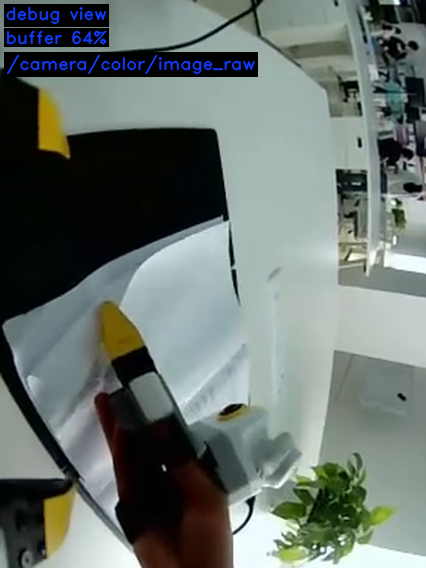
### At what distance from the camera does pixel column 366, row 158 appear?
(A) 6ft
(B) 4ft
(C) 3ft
A

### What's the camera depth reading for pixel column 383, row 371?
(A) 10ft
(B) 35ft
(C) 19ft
A

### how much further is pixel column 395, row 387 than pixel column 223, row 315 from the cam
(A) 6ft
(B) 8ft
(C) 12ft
B

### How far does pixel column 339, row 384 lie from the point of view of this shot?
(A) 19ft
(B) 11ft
B

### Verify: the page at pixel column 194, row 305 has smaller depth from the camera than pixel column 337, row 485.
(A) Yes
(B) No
A

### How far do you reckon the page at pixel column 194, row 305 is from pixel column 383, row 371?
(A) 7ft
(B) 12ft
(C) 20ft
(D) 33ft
B

